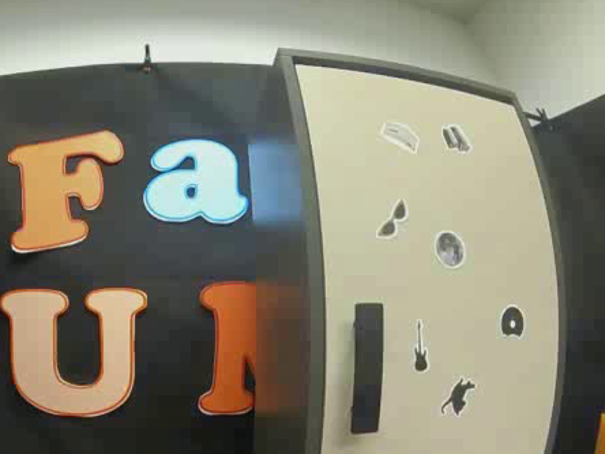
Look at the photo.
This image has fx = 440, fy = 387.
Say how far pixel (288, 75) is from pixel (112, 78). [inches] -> Around 29.8 inches.
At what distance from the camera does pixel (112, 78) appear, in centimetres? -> The camera is 107.0 centimetres from pixel (112, 78).
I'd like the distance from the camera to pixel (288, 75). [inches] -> It's roughly 21.3 inches from the lens.
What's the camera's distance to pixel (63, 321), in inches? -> About 31.4 inches from the camera.
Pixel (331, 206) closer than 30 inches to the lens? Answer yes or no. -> Yes.
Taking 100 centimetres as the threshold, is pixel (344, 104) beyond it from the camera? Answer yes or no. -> No.
